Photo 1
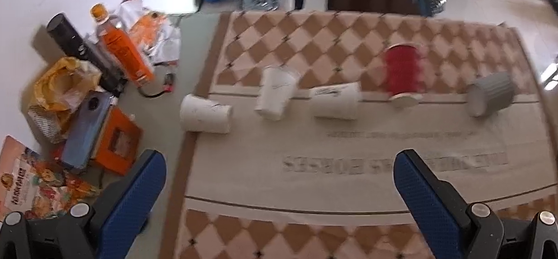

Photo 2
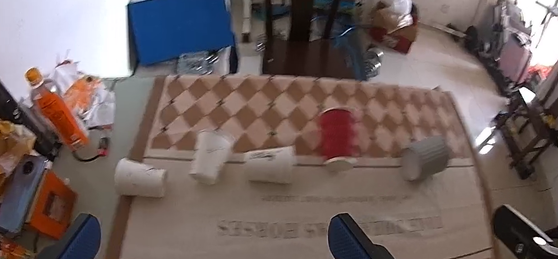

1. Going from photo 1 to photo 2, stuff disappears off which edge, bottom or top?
bottom
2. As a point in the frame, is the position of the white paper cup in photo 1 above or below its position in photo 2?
above
